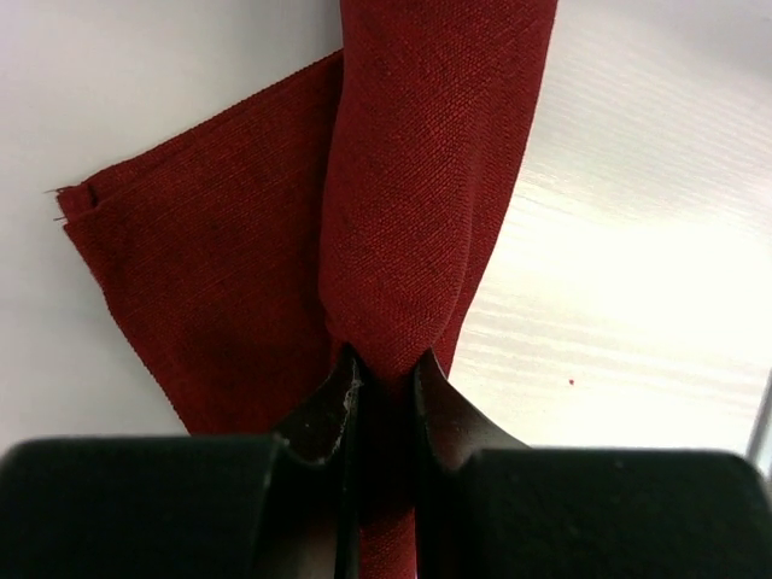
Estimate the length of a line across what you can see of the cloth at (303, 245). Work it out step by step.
Actual size ≈ 14.8 cm
Edge pixels: (140, 356), (538, 88)
Size in the image = √((538 - 140)² + (356 - 88)²) = 480 px
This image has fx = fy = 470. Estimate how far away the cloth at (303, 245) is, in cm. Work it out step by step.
Depth = focal length × actual size / size in the image = 470 × 14.8 / 480 = 14.5 cm
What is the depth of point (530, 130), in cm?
16.3
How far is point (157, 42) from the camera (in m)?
0.137
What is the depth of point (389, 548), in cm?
13.8
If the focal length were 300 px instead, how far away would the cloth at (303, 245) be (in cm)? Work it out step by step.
Depth = focal length × actual size / size in the image = 300 × 14.8 / 480 = 9.2 cm
